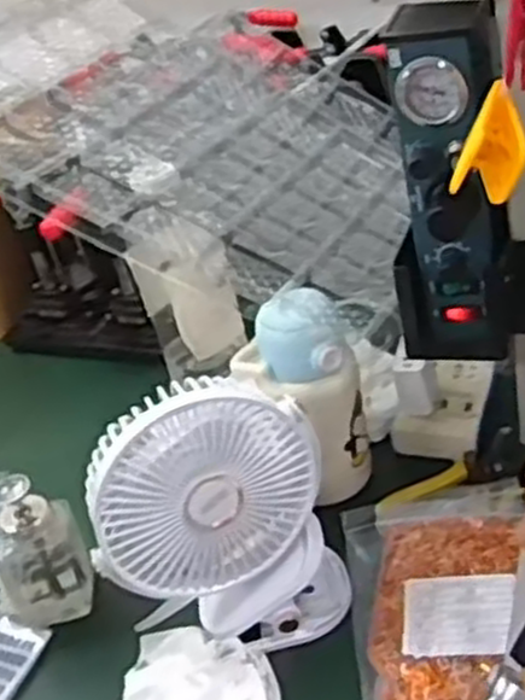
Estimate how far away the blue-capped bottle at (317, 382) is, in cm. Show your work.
Edge pixels: (258, 309), (369, 479)
Physical size ≈ 16.2 cm
Size in the image = √((369 − 258)² + (479 − 309)²) = 203 px
Focal length ≈ 910 px
Distance from the camera = focal length × physical size ÷ size in the image = 910 × 16.2 ÷ 203 = 72.6 cm
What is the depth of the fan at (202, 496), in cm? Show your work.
Edge pixels: (217, 375), (217, 637)
Physical size ≈ 17.9 cm
Size in the image = 637 − 375 = 262 px
Distance from the camera = focal length × physical size ÷ size in the image = 910 × 17.9 ÷ 262 = 62.2 cm
